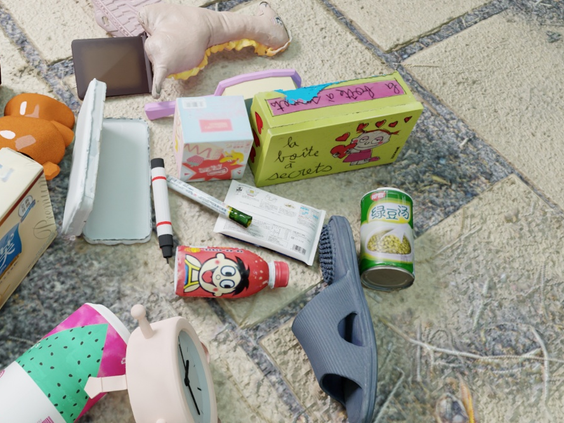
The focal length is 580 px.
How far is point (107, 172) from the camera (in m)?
0.70
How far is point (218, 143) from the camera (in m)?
0.75
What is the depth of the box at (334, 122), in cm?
80.6
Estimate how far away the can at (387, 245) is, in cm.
75.4
